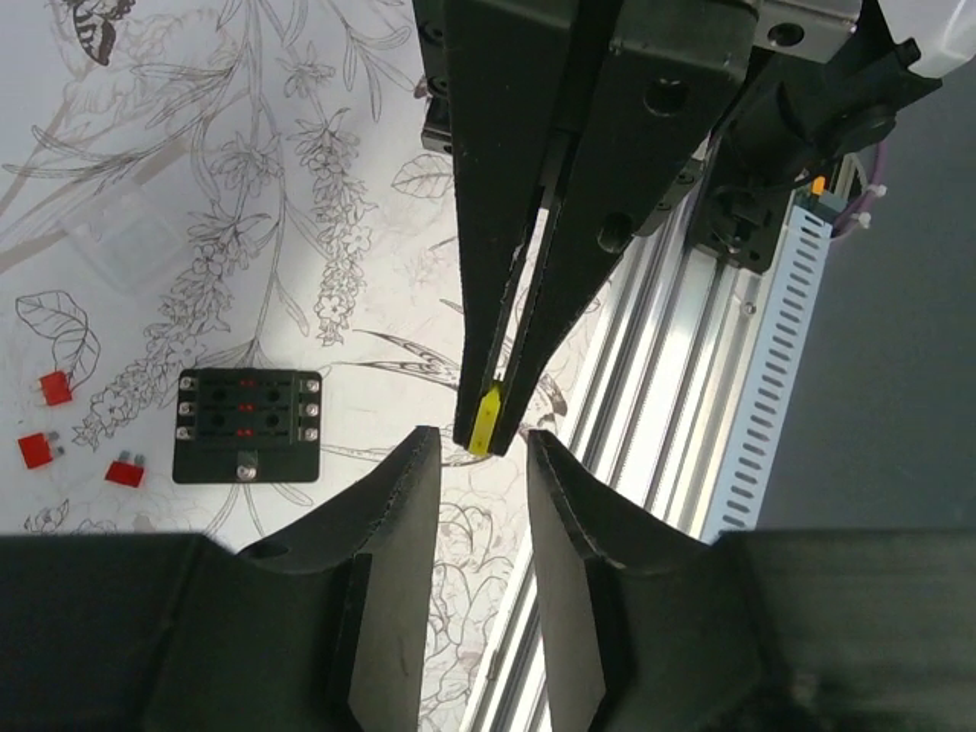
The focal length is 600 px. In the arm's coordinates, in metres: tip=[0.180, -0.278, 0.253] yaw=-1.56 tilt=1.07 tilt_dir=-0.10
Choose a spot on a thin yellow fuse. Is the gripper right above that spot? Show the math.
Thin yellow fuse: at (490, 407)
Going straight down, the gripper lands at: (455, 442)
Gap right in the image ≈ 0.008 m
Gap up in the image ≈ 0.009 m
Image right, in the arm's axes = (cos(yaw), sin(yaw)) = (cos(-1.56), sin(-1.56)) = (0.011, -1.000)
Image up, in the arm's axes = (-sin(yaw), cos(yaw)) = (1.000, 0.011)
Move = gap right × image right + gap up × image up = 0.008 × (0.011, -1.000) + 0.009 × (1.000, 0.011) = (0.009, -0.008) m
Target = tip + move = (0.180, -0.278) + (0.009, -0.008) = (0.189, -0.286) m
Length of the move = √(0.009² + (-0.008)²) = 0.012 m
Lined up (within 0.02 m)? 0.012 < 0.02, so yes
